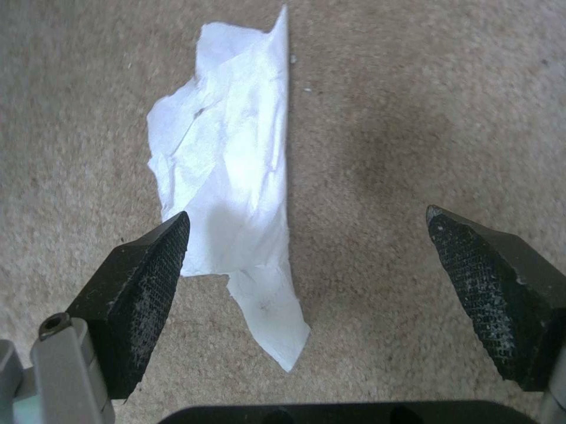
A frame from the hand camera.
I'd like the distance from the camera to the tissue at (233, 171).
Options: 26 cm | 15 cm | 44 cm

15 cm

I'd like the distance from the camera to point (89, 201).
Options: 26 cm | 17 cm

17 cm

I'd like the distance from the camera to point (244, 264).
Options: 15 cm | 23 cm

15 cm

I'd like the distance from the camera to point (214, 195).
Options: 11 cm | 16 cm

16 cm

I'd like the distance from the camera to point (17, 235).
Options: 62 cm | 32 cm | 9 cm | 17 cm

17 cm

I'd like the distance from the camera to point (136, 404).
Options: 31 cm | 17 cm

17 cm

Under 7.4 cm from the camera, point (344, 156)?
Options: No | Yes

No

